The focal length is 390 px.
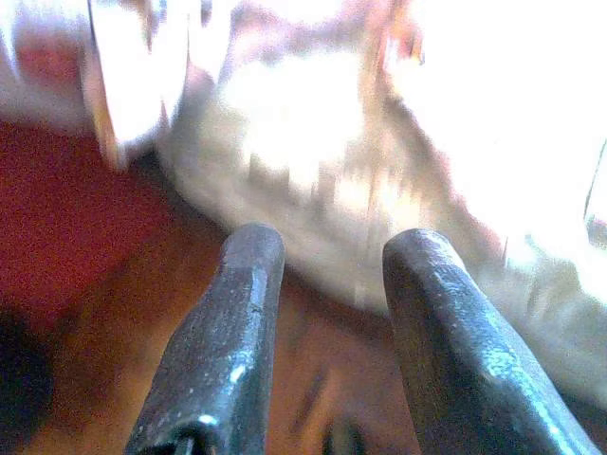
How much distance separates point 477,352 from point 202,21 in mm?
353

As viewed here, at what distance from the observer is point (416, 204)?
1.136 ft

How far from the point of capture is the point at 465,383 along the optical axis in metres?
0.057

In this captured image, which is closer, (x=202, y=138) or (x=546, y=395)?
(x=546, y=395)

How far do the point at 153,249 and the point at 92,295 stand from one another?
15.9 cm

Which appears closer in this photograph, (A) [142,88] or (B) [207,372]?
(B) [207,372]

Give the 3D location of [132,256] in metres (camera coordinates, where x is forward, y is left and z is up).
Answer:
(0.803, 0.366, -0.056)

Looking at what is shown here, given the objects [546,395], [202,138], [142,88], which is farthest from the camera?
[202,138]

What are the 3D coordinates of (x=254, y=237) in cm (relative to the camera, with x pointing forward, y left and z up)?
(9.4, 1.3, -0.2)

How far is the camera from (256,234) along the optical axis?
96mm

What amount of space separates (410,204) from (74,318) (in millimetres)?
770

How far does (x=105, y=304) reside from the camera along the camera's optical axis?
80.3 centimetres

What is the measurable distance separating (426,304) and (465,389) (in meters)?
0.018

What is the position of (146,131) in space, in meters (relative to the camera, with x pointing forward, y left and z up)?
(0.334, 0.140, 0.087)

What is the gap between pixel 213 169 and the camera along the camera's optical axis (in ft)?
1.390

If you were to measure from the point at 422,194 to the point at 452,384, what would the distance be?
0.987 ft

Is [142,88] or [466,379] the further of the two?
[142,88]

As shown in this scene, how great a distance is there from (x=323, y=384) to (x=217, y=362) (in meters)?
0.677

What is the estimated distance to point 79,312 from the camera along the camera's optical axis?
2.639 feet

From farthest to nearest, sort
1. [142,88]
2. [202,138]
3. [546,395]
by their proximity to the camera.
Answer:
[202,138] → [142,88] → [546,395]

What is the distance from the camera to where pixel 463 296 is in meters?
0.068

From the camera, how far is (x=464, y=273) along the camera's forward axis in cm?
7.8

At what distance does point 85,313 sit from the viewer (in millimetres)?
803
